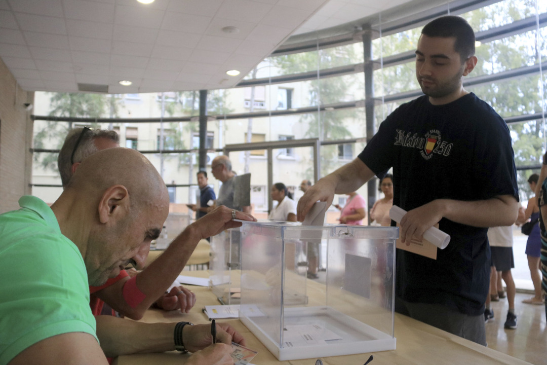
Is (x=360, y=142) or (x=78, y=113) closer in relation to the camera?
(x=360, y=142)

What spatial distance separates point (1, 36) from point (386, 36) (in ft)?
18.1

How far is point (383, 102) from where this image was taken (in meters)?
6.61

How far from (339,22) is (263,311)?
21.4 ft

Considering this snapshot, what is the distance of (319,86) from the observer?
7.37m

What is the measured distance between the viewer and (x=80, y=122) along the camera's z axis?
8.86 meters

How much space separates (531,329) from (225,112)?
6.21m

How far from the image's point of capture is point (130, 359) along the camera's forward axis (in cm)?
98

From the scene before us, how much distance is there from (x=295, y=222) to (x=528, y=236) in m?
4.84

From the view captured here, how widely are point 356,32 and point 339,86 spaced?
921 millimetres

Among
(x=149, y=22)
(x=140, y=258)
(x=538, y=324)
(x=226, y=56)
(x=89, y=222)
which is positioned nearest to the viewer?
(x=89, y=222)

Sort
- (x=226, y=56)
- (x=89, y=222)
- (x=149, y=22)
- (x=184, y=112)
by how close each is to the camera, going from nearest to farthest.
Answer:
(x=89, y=222) < (x=149, y=22) < (x=226, y=56) < (x=184, y=112)

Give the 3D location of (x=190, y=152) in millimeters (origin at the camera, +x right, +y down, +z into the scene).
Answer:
(-1754, -634, 8633)

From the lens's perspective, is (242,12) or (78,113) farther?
(78,113)

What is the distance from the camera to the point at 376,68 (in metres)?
6.63

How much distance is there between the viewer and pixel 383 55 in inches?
263

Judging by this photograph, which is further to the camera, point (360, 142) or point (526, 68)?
point (360, 142)

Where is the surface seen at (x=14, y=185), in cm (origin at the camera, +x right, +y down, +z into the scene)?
(-494, 6, 783)

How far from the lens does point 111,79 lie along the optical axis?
7.15 metres

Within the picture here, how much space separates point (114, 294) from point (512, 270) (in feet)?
20.6

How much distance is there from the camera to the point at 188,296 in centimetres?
146

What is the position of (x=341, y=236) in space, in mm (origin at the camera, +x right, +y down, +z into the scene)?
(177, 140, 1063)

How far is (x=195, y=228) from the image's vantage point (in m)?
1.37
